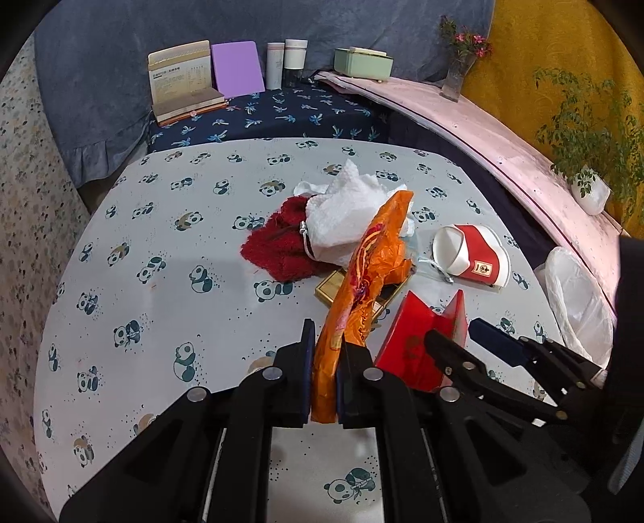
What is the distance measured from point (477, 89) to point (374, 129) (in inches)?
28.81

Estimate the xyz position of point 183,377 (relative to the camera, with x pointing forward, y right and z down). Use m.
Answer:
(0.162, -0.113, 0.094)

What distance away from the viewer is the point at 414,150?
44.7 cm

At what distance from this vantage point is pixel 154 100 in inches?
20.27

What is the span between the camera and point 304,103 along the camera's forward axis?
2.109 feet

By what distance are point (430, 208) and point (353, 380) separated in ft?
1.012

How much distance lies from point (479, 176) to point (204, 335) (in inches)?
28.41

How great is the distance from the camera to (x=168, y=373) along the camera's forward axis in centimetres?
16.1

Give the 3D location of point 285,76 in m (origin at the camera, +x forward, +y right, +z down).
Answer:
(0.733, -0.139, -0.692)

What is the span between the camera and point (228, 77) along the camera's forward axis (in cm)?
60.9

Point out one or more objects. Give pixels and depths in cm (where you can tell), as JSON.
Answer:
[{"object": "panda-print table", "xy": [160, 281], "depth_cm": 21.1}, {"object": "booklet", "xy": [181, 80], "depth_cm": 52.9}, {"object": "purple card", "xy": [237, 69], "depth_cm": 61.2}, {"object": "orange plastic bag", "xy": [370, 266]}, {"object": "potted plant", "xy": [588, 189]}, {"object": "red fluffy cloth", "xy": [278, 246], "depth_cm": 22.4}]

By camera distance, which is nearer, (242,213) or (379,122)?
(242,213)

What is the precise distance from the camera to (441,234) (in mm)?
253

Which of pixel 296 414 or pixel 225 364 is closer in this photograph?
pixel 296 414

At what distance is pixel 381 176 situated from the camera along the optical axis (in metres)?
0.356

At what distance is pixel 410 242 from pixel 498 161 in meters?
0.417

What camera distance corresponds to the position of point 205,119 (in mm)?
523

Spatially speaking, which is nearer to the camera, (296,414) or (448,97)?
(296,414)
